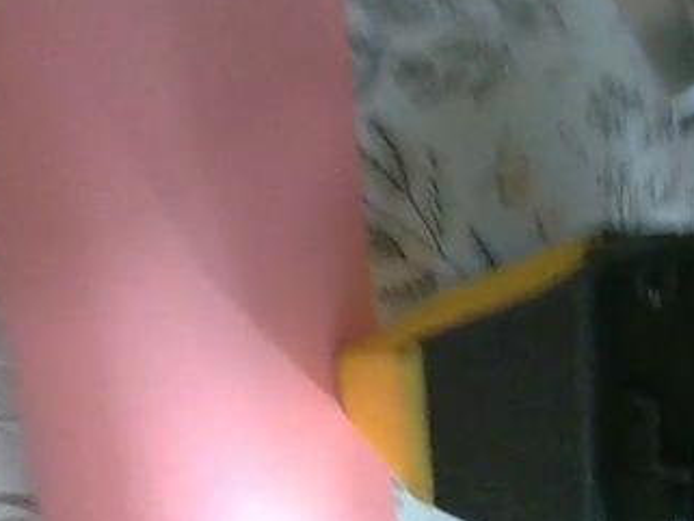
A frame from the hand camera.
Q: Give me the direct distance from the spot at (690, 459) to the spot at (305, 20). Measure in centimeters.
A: ~11.8 centimeters
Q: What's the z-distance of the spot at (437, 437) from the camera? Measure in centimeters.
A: Roughly 16.6 centimeters.
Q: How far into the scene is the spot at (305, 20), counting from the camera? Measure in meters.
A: Close to 0.187 meters.
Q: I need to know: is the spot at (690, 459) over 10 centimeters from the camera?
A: Yep.
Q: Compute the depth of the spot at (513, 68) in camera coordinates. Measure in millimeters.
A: Roughly 218 millimeters.
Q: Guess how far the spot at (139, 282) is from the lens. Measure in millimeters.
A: About 171 millimeters from the camera.
